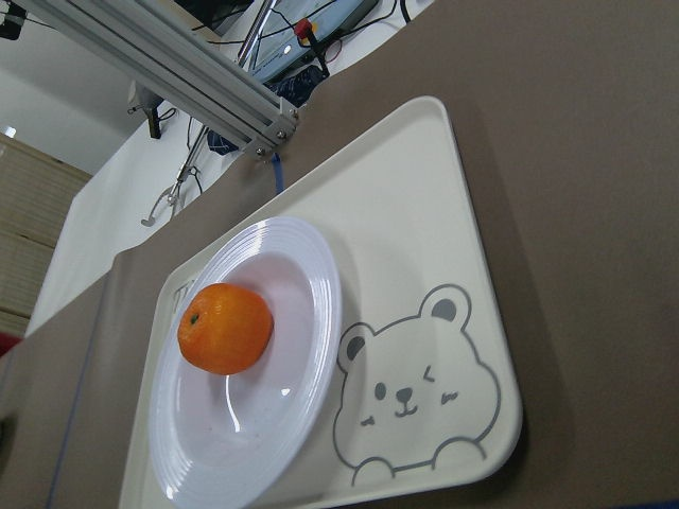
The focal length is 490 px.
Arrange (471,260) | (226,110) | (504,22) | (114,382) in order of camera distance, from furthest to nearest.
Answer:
1. (114,382)
2. (226,110)
3. (504,22)
4. (471,260)

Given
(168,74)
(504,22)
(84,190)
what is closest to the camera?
(504,22)

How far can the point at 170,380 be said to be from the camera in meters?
0.429

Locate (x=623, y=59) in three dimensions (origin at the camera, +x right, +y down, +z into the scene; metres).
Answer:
(0.159, -0.109, 0.275)

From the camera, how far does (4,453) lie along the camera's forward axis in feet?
2.463

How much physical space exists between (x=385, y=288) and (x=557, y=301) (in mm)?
116

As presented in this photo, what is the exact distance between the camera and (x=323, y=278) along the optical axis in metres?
0.335

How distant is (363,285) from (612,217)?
0.164 metres

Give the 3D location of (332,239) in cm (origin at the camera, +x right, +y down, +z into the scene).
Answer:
(-0.7, -1.1, 39.5)

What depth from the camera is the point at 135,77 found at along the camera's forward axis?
441 millimetres

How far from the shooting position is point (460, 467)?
0.247m

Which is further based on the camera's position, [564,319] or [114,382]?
[114,382]

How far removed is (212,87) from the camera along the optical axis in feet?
1.511

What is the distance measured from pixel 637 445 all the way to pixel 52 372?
782mm

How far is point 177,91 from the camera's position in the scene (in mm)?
459

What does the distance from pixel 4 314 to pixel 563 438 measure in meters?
2.009

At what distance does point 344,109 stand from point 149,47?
0.582 ft

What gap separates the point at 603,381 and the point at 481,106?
19.9cm

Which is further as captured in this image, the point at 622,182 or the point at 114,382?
the point at 114,382

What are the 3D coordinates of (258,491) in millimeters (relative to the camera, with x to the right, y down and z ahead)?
(-50, 144, 295)

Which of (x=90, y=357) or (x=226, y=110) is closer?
(x=226, y=110)

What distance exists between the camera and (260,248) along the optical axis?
1.325ft

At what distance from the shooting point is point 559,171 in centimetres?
27.6
